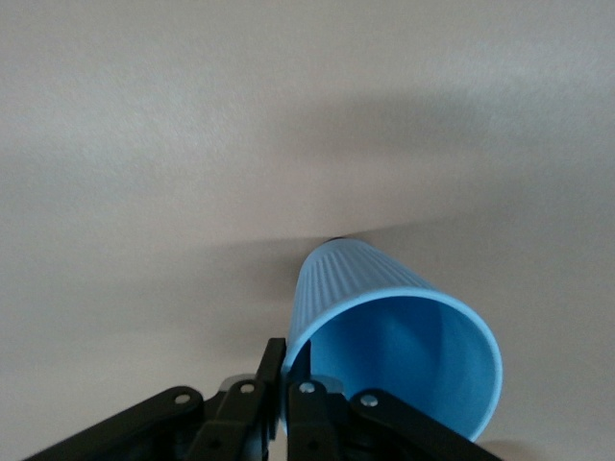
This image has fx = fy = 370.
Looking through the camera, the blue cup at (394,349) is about 214mm away.
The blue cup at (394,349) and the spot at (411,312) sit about 23mm from each other.
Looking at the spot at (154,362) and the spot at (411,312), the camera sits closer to the spot at (411,312).
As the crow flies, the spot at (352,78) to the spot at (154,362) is 224mm.
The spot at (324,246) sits 227mm from the camera.
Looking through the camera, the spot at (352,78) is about 209mm away.
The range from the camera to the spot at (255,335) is 251mm.
